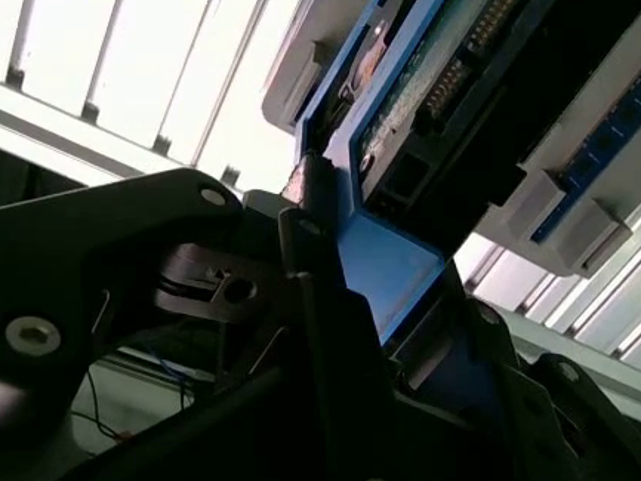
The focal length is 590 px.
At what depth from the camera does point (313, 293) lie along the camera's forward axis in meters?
0.092

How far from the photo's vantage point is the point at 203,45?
0.962 feet

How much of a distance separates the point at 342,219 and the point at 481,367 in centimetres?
4.4

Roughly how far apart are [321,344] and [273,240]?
3.7 centimetres

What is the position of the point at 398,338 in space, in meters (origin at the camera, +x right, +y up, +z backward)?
(0.018, -0.023, -0.134)

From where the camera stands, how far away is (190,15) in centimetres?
28.6

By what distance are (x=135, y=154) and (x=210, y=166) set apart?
0.041 m

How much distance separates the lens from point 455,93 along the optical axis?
11.5 centimetres

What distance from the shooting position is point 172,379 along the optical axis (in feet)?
4.177

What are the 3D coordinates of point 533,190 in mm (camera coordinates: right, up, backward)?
(114, 27, -312)

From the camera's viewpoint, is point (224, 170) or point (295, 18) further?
point (224, 170)

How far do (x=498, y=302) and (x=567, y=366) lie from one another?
0.251m

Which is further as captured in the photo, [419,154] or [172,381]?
[172,381]

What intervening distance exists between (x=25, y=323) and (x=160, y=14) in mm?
251

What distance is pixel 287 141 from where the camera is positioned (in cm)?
31.8

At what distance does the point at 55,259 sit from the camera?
3.15 inches

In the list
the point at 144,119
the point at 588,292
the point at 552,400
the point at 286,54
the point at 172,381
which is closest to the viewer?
the point at 552,400

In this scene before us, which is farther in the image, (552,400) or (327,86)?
(327,86)

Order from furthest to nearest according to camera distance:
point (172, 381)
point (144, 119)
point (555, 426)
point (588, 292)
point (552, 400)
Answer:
point (172, 381), point (588, 292), point (144, 119), point (552, 400), point (555, 426)

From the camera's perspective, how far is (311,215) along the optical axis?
119mm

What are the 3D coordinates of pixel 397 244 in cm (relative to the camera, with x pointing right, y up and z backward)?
(1.6, -0.1, -12.3)

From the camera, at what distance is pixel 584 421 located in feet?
0.358

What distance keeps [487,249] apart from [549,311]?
66mm
